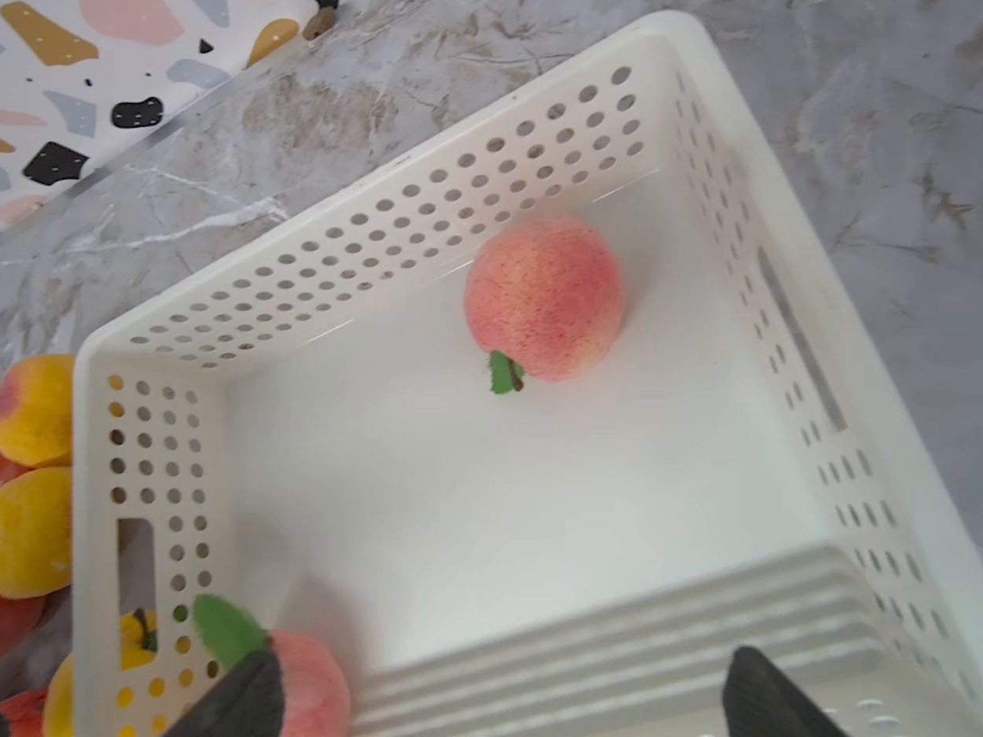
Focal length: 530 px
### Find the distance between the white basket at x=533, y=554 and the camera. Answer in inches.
10.2

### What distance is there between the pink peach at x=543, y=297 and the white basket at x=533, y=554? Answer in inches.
4.7

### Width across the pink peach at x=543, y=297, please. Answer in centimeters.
6.7

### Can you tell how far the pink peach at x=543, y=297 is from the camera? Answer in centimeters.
21.3

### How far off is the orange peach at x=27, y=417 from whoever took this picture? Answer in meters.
0.325

